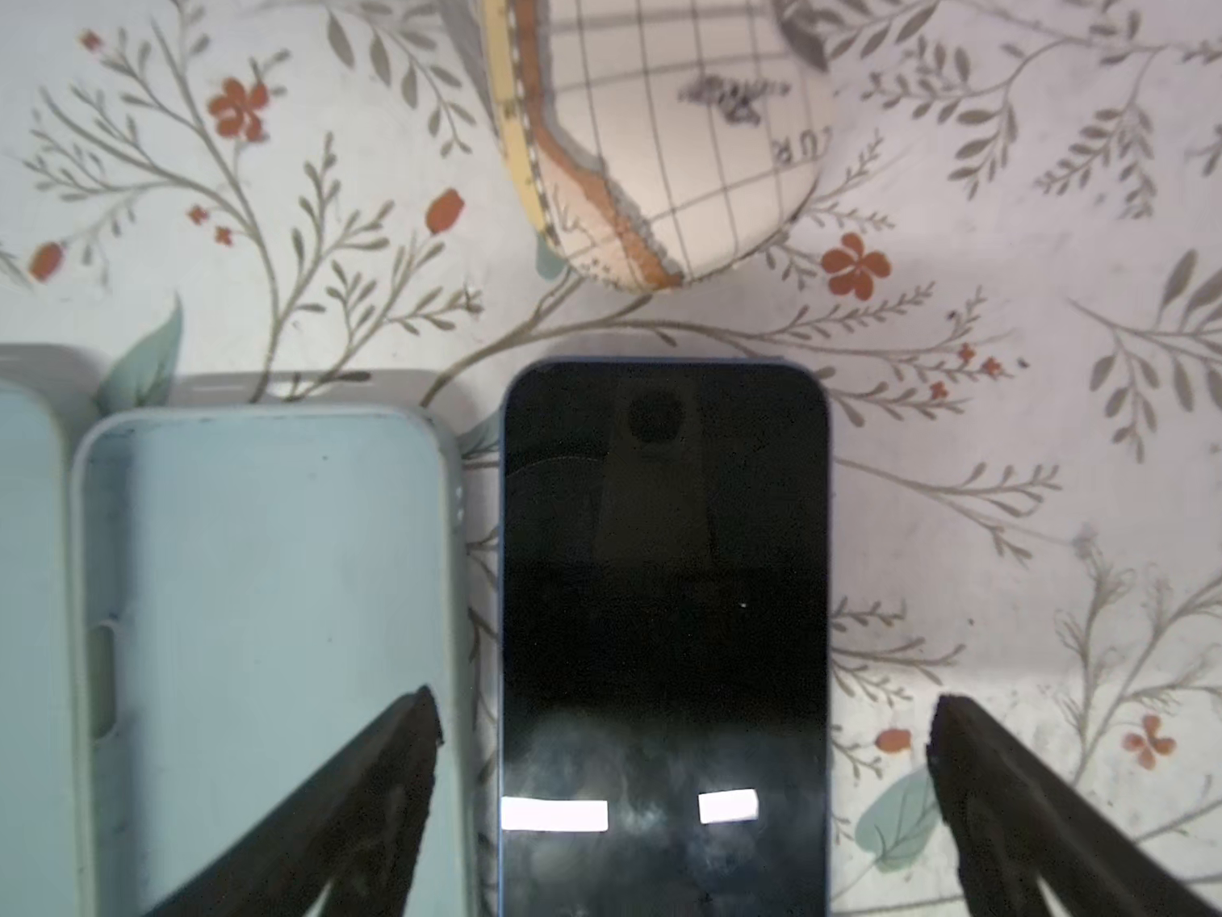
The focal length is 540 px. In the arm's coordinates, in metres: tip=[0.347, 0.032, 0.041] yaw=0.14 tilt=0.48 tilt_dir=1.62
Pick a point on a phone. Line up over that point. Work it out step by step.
Phone: at (663, 467)
Where the gripper would land: (684, 663)
Gap right in the picture ~ -0.005 m
Gap up in the picture ~ 0.042 m
Picture right, in the arm's axes = (cos(yaw), sin(yaw)) = (cos(0.14), sin(0.14)) = (0.990, 0.140)
Picture up, in the arm's axes = (-sin(yaw), cos(yaw)) = (-0.140, 0.990)
Move = gap right * picture right + gap up * picture up = -0.005 * (0.990, 0.140) + 0.042 * (-0.140, 0.990) = (-0.011, 0.041) m
Goal = tip + move = (0.347, 0.032) + (-0.011, 0.041) = (0.336, 0.073) m
Length of the move = sqrt((-0.011)**2 + 0.041**2) = 0.042 m
Lined up already (within 0.02 m)? 0.042 >= 0.02, so no
